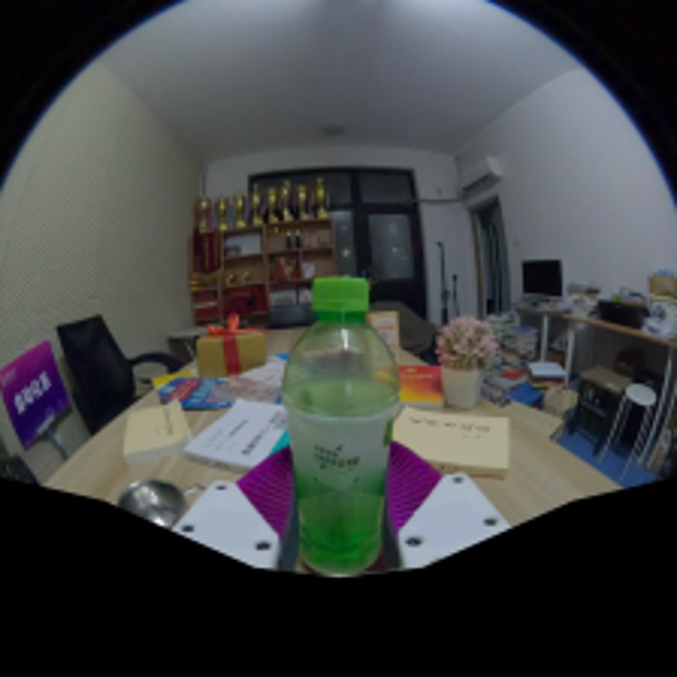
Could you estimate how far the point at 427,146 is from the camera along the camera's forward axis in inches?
109.31

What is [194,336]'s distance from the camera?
221.4cm

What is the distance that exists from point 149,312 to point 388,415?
2389mm

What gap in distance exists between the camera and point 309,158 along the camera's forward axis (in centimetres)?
274.6

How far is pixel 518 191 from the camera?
202.3 centimetres

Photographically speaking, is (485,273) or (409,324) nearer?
(409,324)

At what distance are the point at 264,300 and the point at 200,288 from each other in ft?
2.477

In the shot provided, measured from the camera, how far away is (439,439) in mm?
271

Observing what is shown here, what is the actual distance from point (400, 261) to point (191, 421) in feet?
10.537

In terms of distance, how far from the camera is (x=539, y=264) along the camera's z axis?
1998mm

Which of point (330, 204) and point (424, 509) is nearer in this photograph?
point (424, 509)

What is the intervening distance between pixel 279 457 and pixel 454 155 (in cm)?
435.1

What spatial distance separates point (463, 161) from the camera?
281.8 cm

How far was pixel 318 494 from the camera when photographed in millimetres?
100

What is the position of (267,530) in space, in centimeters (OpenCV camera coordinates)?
(-2.4, 6.3, 6.6)

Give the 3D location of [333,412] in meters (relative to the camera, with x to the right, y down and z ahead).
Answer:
(-0.002, 0.027, 0.091)

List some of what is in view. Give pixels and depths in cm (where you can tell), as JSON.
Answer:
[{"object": "trophy shelf", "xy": [267, 228], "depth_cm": 273.6}, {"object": "black chair", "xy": [98, 370]}, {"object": "wooden table", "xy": [521, 463], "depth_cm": 20.5}, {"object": "yellow gift box", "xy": [231, 349], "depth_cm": 60.1}, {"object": "yellow envelope", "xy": [454, 442], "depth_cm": 25.9}, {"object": "clear plastic bottle", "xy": [340, 439]}]

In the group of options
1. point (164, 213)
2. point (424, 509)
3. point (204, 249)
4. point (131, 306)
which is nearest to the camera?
point (424, 509)
